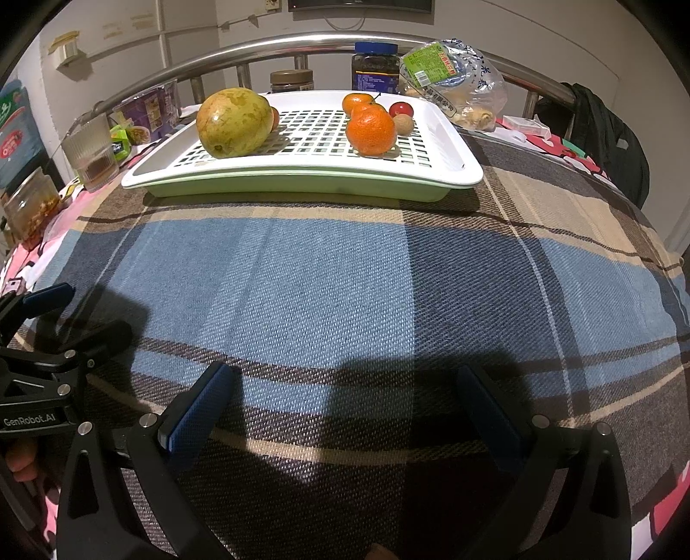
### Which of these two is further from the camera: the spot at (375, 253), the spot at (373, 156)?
the spot at (373, 156)

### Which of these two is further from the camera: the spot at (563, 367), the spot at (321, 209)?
the spot at (321, 209)

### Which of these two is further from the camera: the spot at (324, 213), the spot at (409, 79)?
the spot at (409, 79)

